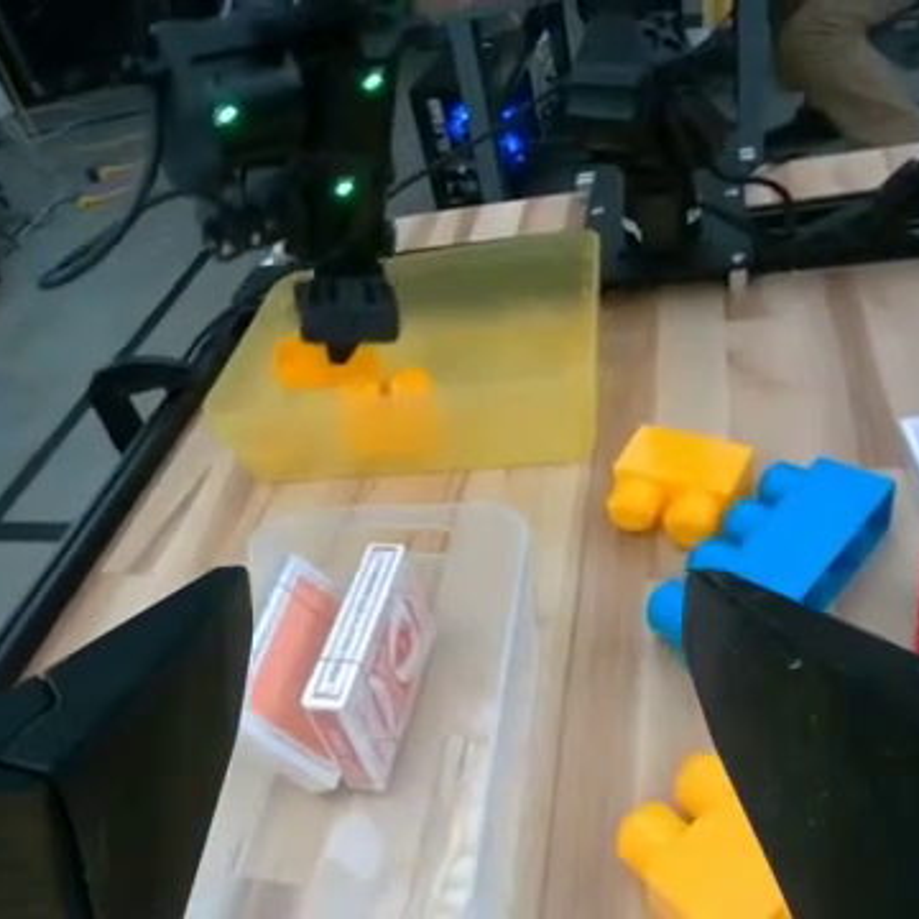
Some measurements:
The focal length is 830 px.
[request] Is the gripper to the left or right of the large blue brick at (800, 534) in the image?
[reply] left
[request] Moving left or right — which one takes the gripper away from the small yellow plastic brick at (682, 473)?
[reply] left
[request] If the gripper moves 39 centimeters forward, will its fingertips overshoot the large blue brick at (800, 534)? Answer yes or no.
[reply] yes
